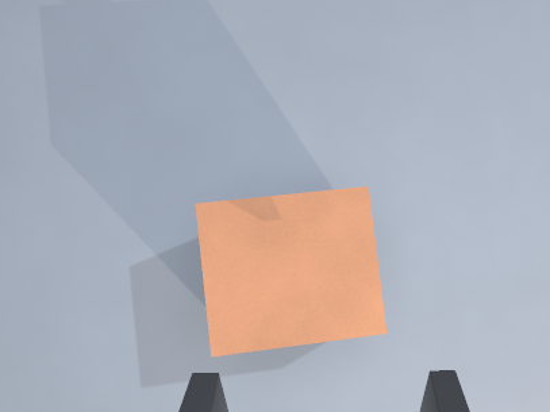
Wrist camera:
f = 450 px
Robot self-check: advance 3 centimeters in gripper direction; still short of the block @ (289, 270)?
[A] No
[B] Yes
B

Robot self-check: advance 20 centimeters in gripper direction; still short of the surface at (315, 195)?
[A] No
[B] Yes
A

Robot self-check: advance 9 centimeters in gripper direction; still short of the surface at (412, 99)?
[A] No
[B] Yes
B

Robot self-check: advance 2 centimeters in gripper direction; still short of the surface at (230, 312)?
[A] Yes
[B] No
A

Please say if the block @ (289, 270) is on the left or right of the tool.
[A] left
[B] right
A

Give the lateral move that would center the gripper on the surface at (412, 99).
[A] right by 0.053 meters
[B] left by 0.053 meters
A

